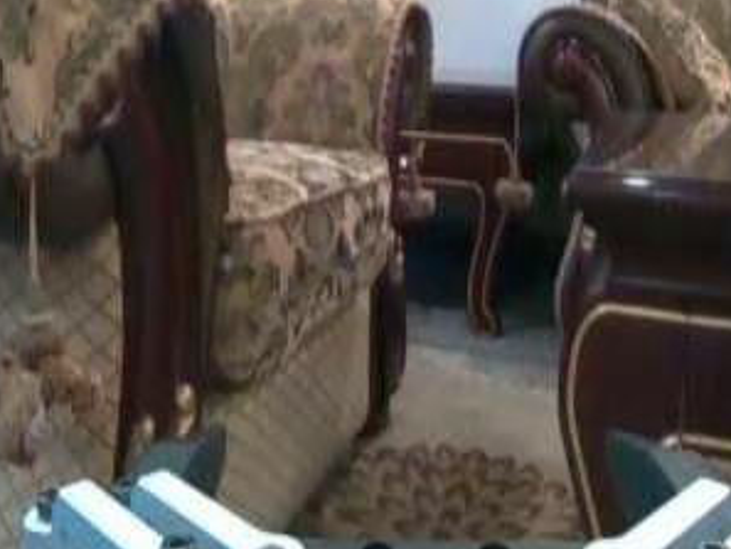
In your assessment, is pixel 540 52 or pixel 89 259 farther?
pixel 540 52

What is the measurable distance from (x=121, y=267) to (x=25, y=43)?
21.8cm

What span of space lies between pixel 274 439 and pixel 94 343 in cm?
39.1

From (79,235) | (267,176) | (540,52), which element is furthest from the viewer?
(540,52)

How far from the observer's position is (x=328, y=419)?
1.323 meters

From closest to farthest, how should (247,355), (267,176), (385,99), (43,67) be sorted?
(43,67)
(247,355)
(267,176)
(385,99)

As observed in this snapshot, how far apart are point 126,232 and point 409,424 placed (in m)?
0.948

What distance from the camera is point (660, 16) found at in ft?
6.210

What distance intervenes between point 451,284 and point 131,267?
142.6cm

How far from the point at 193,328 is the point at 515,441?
0.896 metres

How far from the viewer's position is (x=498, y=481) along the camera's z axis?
1440 millimetres

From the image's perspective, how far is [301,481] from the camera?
4.060 feet

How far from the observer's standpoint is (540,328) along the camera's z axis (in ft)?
7.093

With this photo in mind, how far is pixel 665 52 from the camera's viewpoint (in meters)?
1.849

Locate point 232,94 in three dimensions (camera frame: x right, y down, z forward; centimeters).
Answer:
(-24.8, -25.5, 148.2)

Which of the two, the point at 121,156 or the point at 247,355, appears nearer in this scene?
the point at 121,156

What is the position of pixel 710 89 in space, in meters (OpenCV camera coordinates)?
(0.797, -0.322, 1.807)

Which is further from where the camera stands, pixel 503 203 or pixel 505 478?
pixel 503 203

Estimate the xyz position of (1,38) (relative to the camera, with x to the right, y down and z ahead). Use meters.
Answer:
(-0.275, -0.135, 0.597)

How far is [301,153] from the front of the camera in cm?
129.6

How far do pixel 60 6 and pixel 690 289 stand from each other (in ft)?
1.957

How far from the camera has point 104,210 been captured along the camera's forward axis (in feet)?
2.408

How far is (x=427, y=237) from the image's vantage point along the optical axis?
2091 mm
